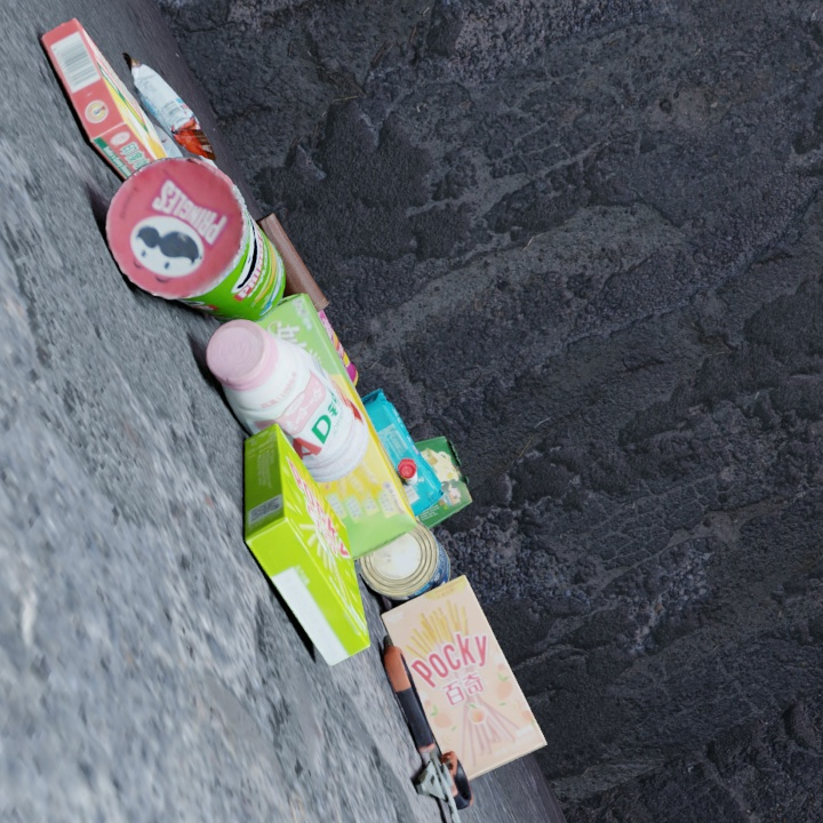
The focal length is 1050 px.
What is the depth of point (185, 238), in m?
0.604
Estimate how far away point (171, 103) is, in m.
0.833
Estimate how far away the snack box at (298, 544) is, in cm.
59.0
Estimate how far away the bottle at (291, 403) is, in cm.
70.1
